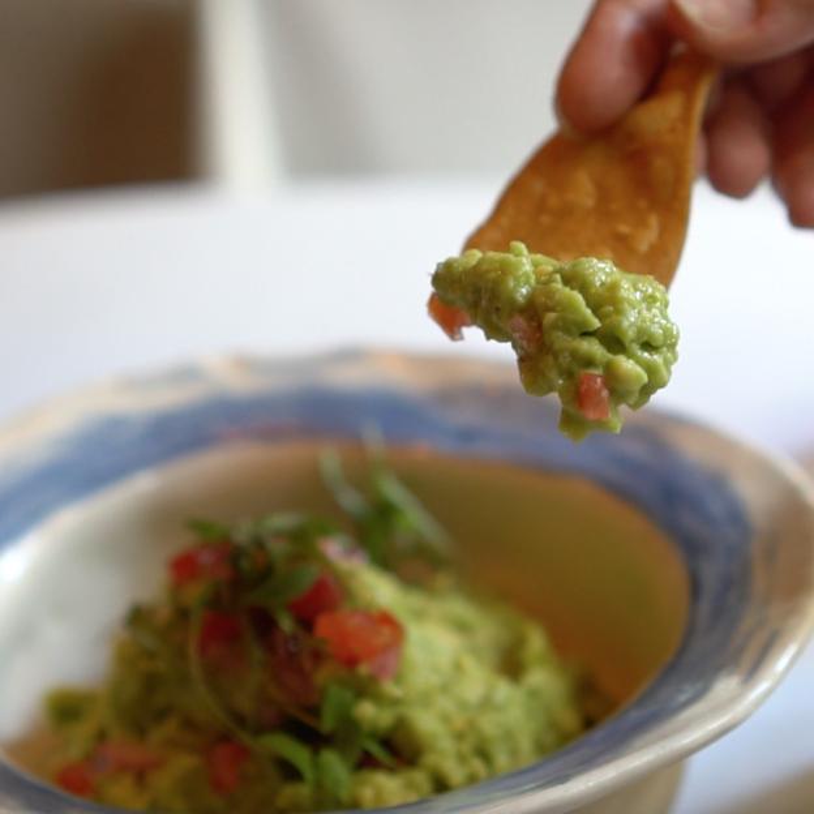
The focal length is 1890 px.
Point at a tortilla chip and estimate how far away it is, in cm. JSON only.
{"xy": [612, 184], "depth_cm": 33.9}
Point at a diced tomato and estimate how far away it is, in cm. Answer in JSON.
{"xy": [363, 639], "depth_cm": 33.4}
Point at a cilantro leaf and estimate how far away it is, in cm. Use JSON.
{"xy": [290, 753], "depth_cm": 32.5}
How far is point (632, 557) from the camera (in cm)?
36.5
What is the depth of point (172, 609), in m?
0.36
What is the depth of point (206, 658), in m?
0.35
